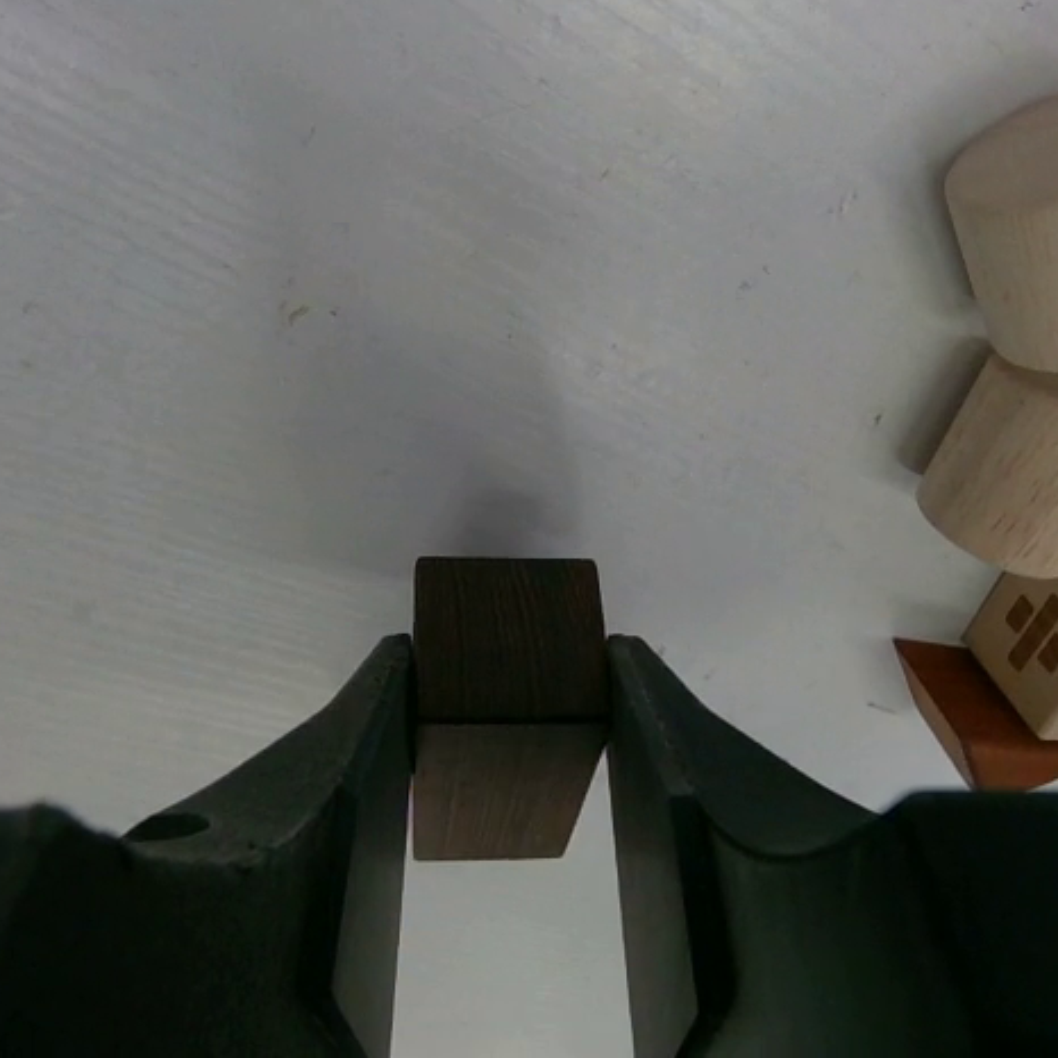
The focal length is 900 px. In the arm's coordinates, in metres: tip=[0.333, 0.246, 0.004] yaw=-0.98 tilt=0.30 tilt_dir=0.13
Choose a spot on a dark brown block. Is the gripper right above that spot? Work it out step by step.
Dark brown block: at (507, 700)
Spot straight below the gripper: (518, 634)
Offset right in the image: about -0.004 m
Offset up in the image: about 0.007 m (measured parallel to the ground, though from here the point appears below the landing spot)
Image right, in the arm's axes = (cos(yaw), sin(yaw)) = (cos(-0.98), sin(-0.98)) = (0.557, -0.830)
Image up, in the arm's axes = (-sin(yaw), cos(yaw)) = (0.830, 0.557)
Move = offset right * image right + offset up * image up = -0.004 * (0.557, -0.830) + 0.007 * (0.830, 0.557) = (0.004, 0.007) m
New position = tip + move = (0.333, 0.246) + (0.004, 0.007) = (0.337, 0.253) m
Length of the move = sqrt(0.004^2 + 0.007^2) = 0.008 m
Lined up (within 0.02 m)? 0.008 < 0.02, so yes
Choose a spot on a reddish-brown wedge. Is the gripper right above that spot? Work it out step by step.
Reddish-brown wedge: at (981, 718)
Spot straight below the gripper: (518, 634)
Offset right in the image: about 0.094 m
Offset up in the image: about -0.033 m
Image right, in the arm's axes = (cos(yaw), sin(yaw)) = (cos(-0.98), sin(-0.98)) = (0.557, -0.830)
Image up, in the arm's axes = (-sin(yaw), cos(yaw)) = (0.830, 0.557)
Move = offset right * image right + offset up * image up = 0.094 * (0.557, -0.830) + (-0.033) * (0.830, 0.557) = (0.025, -0.096) m
New position = tip + move = (0.333, 0.246) + (0.025, -0.096) = (0.358, 0.150) m
Length of the move = sqrt(0.025^2 + (-0.096)^2) = 0.099 m
Lined up (within 0.02 m)? 0.099 >= 0.02, so no
